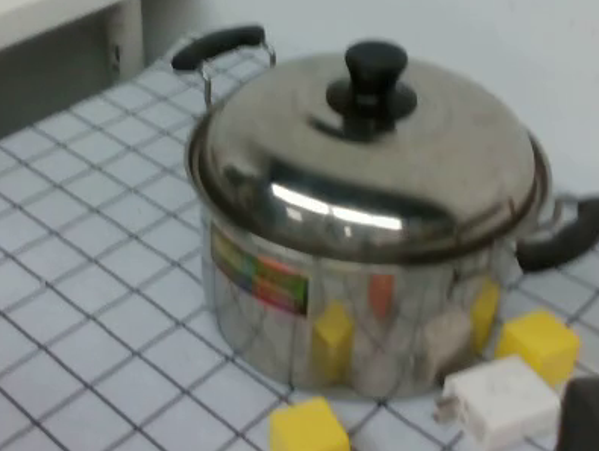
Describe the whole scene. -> A shiny metal cooking pot with its lid on and black handles stands on a light surface with a dark grid pattern. Near its base are two yellow blocks and a white plug adapter. A plain pale wall is behind it, and part of a white piece of furniture shows at the upper left.
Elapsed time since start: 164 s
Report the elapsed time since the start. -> The elapsed time since the start is 164 seconds.
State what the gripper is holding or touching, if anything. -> The gripper doesn't appear to be holding anything, though only a dark shape at the lower right edge might be part of it.
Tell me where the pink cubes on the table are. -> The cubes are yellow, not pink.
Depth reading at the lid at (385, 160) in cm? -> The lid at (385, 160) is at a depth of 50.3 centimetres.
